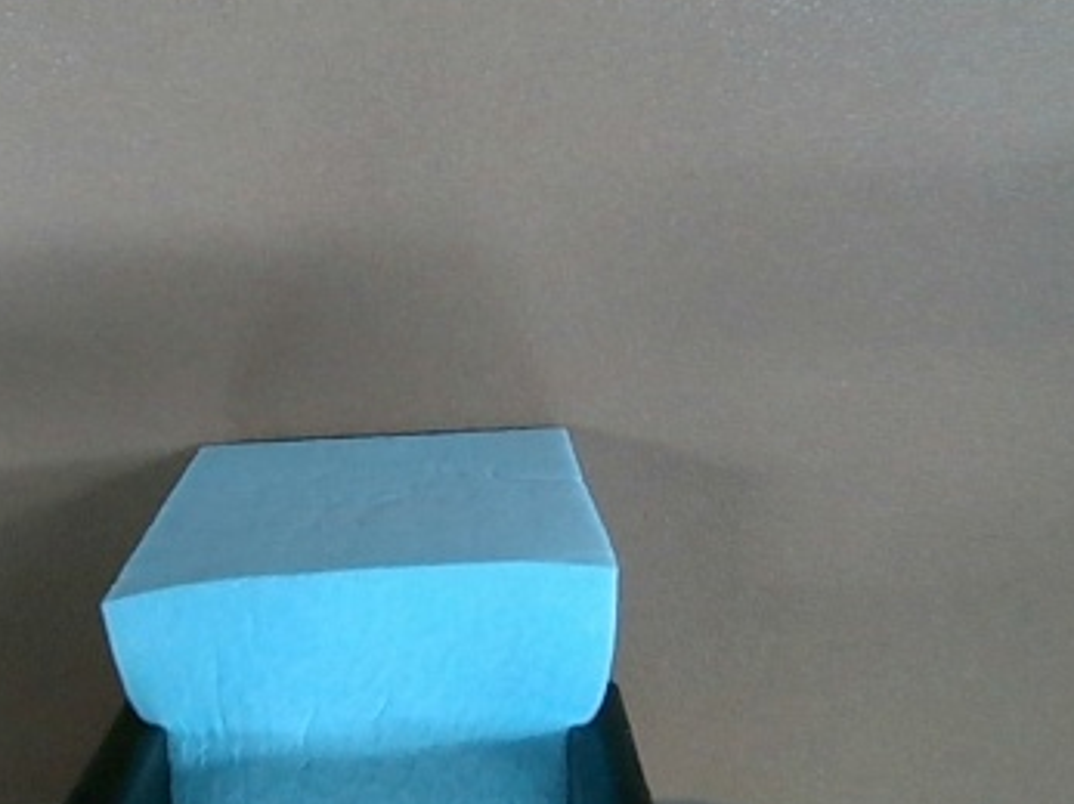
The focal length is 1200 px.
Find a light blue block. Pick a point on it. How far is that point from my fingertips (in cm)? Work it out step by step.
Where the fingertips would meet: pixel (374, 740), depth ≈ 16.4 cm
Light blue block: pixel (366, 626), depth ≈ 13.5 cm
Ahead = object depth − fingertip depth = 13.5 − 16.4 = -2.9 cm
Right of the fingertips ≈ 0.1 cm
Down from the fingertips ≈ -2.3 cm
Total distance = √(ahead² + right² + down²) = √((-2.9)² + 0.1² + (-2.3)²) = 3.7 cm
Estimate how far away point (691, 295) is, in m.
0.19
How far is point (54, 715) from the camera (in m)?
0.21
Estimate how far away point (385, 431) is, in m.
0.20
